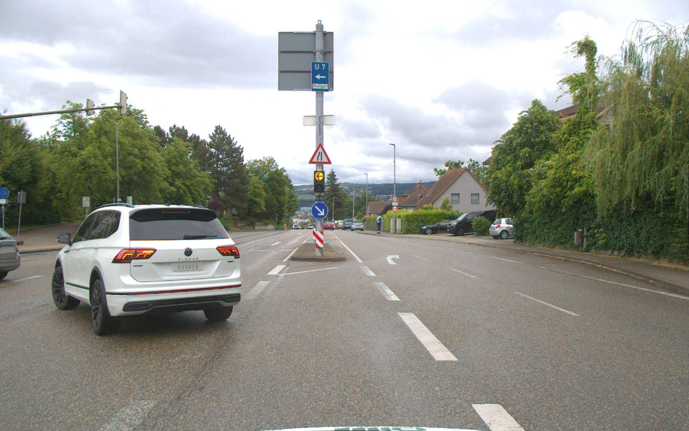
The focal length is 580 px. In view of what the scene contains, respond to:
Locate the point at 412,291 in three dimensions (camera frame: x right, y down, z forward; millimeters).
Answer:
(1287, 1556, 11940)

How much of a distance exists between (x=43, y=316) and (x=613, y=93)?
740 inches

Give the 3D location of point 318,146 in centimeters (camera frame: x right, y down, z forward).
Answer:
(-114, -222, 2057)

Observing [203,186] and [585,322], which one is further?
[203,186]

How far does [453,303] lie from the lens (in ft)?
33.5

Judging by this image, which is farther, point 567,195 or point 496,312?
point 567,195

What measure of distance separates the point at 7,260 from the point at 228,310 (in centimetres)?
900

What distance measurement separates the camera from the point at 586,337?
7.50 metres

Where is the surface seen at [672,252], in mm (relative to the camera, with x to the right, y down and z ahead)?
(11056, 1327, 19861)

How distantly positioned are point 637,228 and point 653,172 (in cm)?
432

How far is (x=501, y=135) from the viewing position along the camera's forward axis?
34550mm

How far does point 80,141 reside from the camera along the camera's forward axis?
43.4m

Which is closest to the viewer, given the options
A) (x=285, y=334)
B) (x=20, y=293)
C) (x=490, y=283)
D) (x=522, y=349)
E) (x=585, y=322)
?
(x=522, y=349)

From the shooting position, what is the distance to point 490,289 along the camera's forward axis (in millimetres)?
12609

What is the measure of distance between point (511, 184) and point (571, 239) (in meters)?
6.18

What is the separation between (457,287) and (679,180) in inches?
346

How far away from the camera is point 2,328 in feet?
26.6

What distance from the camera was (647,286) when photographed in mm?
13556

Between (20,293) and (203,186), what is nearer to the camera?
(20,293)

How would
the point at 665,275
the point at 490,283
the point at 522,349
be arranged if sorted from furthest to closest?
the point at 665,275 > the point at 490,283 > the point at 522,349

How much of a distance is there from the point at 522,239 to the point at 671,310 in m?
25.0

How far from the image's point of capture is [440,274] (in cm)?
1555

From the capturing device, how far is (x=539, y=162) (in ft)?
105
